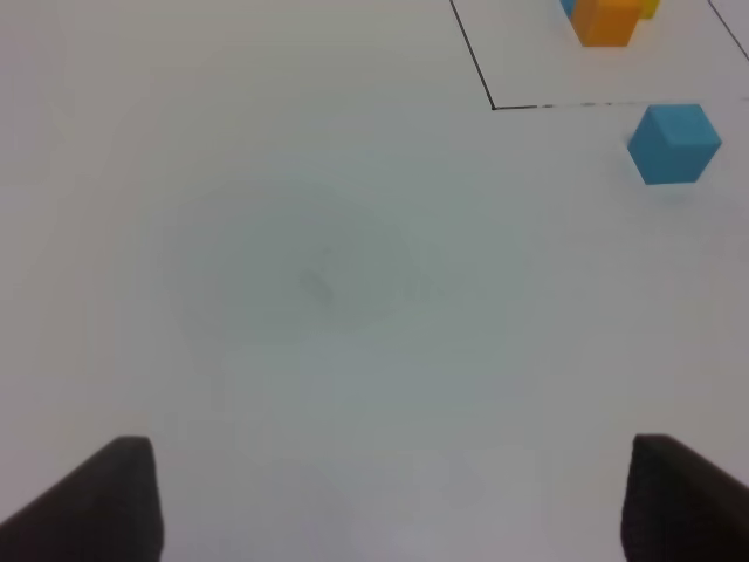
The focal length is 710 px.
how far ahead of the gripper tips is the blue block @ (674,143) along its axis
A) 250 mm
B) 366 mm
B)
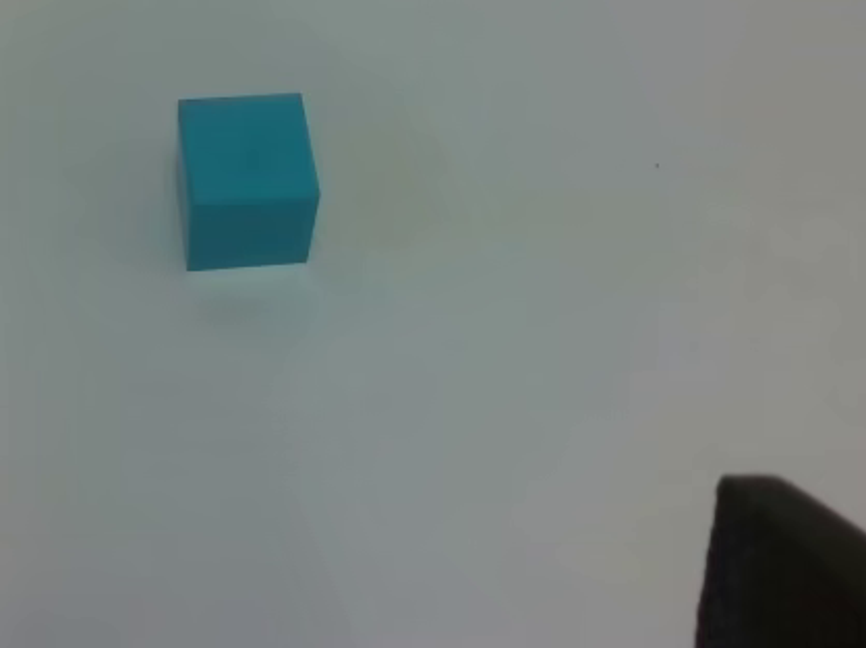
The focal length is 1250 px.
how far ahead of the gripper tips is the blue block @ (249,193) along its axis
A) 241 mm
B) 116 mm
A)
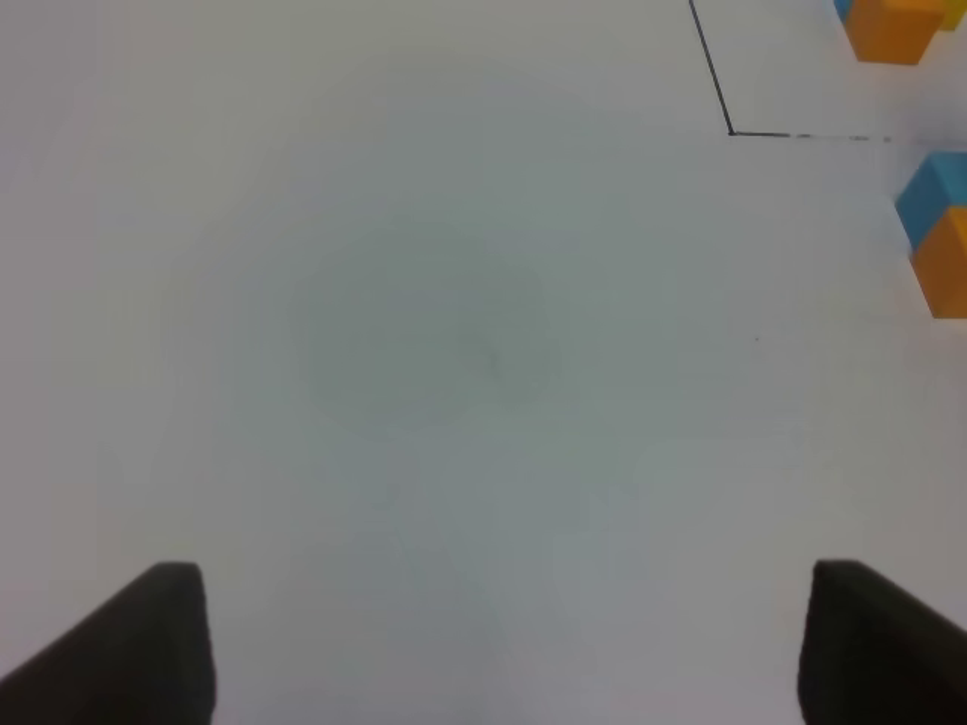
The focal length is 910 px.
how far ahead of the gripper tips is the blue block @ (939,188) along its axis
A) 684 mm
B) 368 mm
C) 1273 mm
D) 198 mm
B)
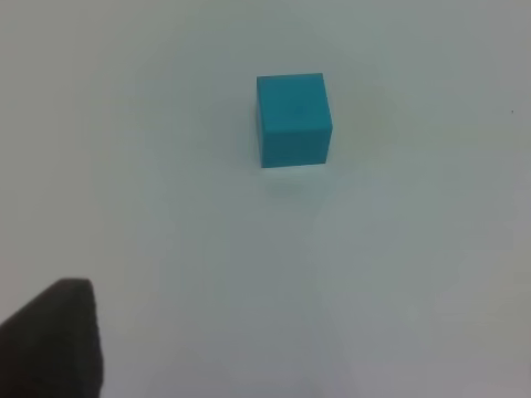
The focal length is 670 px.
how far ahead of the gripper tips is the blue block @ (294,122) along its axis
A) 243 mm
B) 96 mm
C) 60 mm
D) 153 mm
A)
